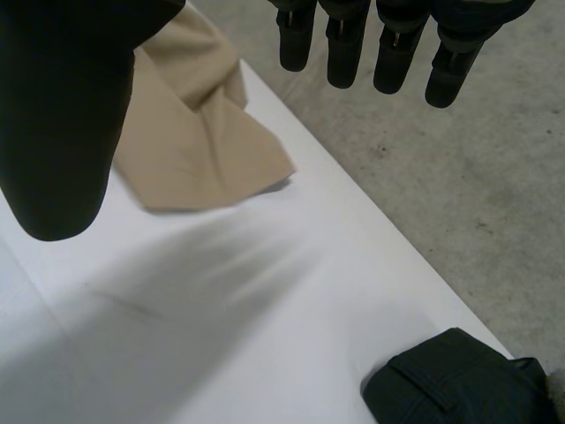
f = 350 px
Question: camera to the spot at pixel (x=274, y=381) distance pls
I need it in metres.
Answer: 0.242 metres

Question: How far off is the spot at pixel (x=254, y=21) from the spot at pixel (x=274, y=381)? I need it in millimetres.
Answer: 661 millimetres

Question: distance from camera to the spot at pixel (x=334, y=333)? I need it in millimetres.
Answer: 307 millimetres

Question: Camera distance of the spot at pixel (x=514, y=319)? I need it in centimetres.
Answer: 57.2 centimetres

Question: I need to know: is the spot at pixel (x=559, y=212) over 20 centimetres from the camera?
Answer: yes

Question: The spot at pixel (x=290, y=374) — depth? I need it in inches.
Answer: 10.0 inches

